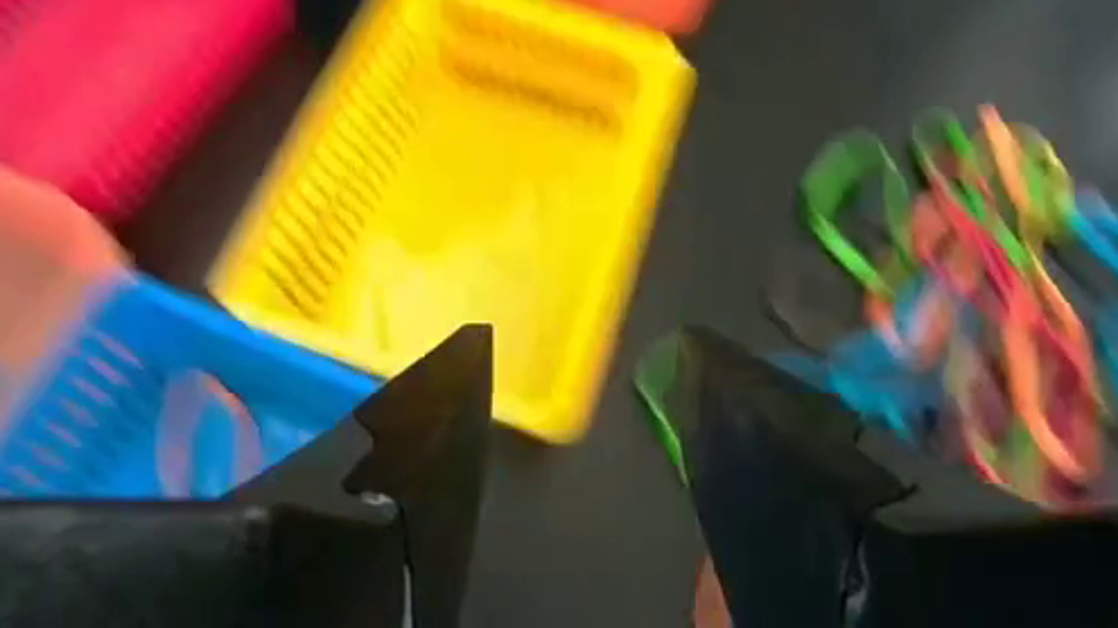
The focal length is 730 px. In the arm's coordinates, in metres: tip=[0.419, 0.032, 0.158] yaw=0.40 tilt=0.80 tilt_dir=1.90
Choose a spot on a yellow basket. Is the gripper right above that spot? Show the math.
Yellow basket: at (452, 208)
Where the gripper would land: (518, 488)
Gap right in the picture: about -0.027 m
Gap up in the picture: about 0.108 m
Picture right, in the arm's axes = (cos(yaw), sin(yaw)) = (cos(0.40), sin(0.40)) = (0.921, 0.389)
Picture up, in the arm's axes = (-sin(yaw), cos(yaw)) = (-0.389, 0.921)
Move = gap right * picture right + gap up * picture up = -0.027 * (0.921, 0.389) + 0.108 * (-0.389, 0.921) = (-0.067, 0.089) m
Target = tip + move = (0.419, 0.032) + (-0.067, 0.089) = (0.352, 0.121) m
Length of the move = sqrt((-0.067)^2 + 0.089^2) = 0.111 m
Lined up (within 0.02 m)? 0.111 >= 0.02, so no
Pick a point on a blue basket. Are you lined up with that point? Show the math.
Blue basket: at (132, 428)
Where the gripper would land: (518, 488)
Gap right in the picture: about -0.132 m
Gap up in the picture: about 0.018 m
Picture right, in the arm's axes = (cos(yaw), sin(yaw)) = (cos(0.40), sin(0.40)) = (0.921, 0.389)
Picture up, in the arm's axes = (-sin(yaw), cos(yaw)) = (-0.389, 0.921)
Move = gap right * picture right + gap up * picture up = -0.132 * (0.921, 0.389) + 0.018 * (-0.389, 0.921) = (-0.129, -0.035) m
Target = tip + move = (0.419, 0.032) + (-0.129, -0.035) = (0.290, -0.003) m
Length of the move = sqrt((-0.129)^2 + (-0.035)^2) = 0.134 m
Lined up (within 0.02 m)? 0.134 >= 0.02, so no
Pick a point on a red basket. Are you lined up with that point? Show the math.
Red basket: at (46, 19)
Where the gripper would land: (518, 488)
Gap right in the picture: about -0.209 m
Gap up in the picture: about 0.195 m
Picture right, in the arm's axes = (cos(yaw), sin(yaw)) = (cos(0.40), sin(0.40)) = (0.921, 0.389)
Picture up, in the arm's axes = (-sin(yaw), cos(yaw)) = (-0.389, 0.921)
Move = gap right * picture right + gap up * picture up = -0.209 * (0.921, 0.389) + 0.195 * (-0.389, 0.921) = (-0.268, 0.098) m
Target = tip + move = (0.419, 0.032) + (-0.268, 0.098) = (0.151, 0.130) m
Length of the move = sqrt((-0.268)^2 + 0.098^2) = 0.285 m
Lined up (within 0.02 m)? 0.285 >= 0.02, so no
